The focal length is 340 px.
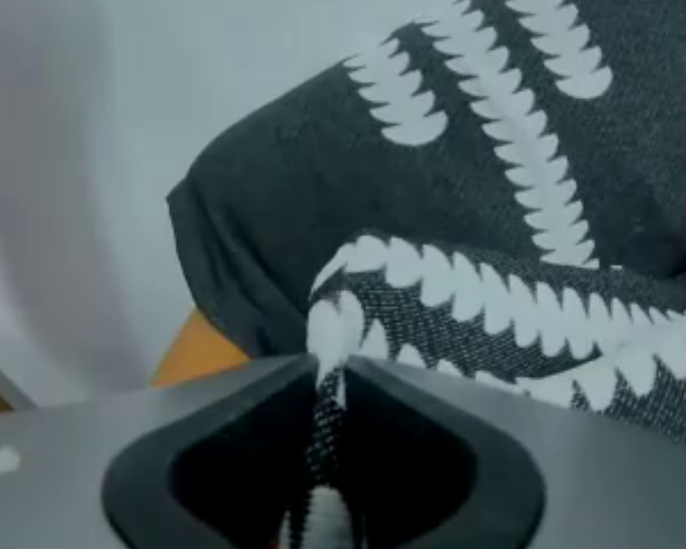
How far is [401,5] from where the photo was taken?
0.740ft

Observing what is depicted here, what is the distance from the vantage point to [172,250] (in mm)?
379

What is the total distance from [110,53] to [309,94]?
0.222 m

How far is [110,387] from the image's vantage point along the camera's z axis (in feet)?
1.757

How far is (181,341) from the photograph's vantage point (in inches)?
10.43

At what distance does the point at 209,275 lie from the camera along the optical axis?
10.65 inches

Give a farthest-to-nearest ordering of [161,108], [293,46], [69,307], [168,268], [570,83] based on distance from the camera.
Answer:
[69,307], [168,268], [161,108], [293,46], [570,83]

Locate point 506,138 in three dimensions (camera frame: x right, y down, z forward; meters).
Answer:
(0.115, -0.089, 0.212)

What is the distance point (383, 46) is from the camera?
0.218m

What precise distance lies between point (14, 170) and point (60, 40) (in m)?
0.192

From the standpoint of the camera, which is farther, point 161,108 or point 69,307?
point 69,307

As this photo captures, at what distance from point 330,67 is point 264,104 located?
0.076 m

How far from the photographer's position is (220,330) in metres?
0.255

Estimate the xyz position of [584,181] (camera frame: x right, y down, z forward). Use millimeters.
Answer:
(176, -59, 214)

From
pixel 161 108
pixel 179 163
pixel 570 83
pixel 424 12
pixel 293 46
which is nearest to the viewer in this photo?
pixel 570 83

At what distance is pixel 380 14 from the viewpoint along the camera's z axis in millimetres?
231

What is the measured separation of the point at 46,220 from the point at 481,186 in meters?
0.507

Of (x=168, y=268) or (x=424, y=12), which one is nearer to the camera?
(x=424, y=12)

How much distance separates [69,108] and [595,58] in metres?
0.498

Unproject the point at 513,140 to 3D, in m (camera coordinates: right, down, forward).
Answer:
(0.120, -0.088, 0.211)

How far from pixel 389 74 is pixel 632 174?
0.199 metres

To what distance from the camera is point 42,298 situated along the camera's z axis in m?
0.443

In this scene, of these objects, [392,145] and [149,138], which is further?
[149,138]
